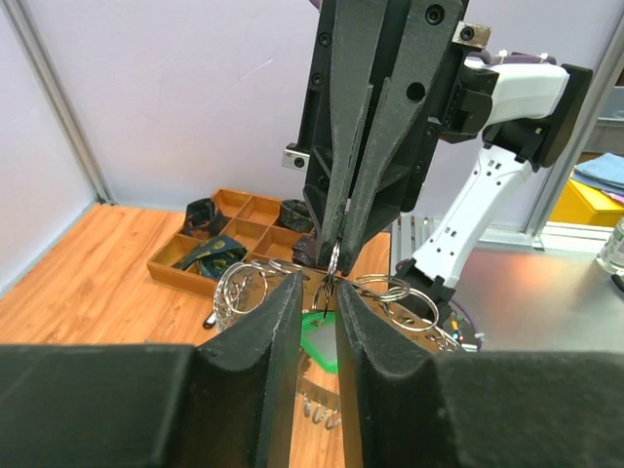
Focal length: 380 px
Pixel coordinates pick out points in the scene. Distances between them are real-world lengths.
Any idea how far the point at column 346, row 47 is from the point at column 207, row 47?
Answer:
It comes to 63.5 centimeters.
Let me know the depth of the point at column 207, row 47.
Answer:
About 69.2 centimeters from the camera.
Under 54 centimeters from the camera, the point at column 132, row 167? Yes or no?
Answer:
No.
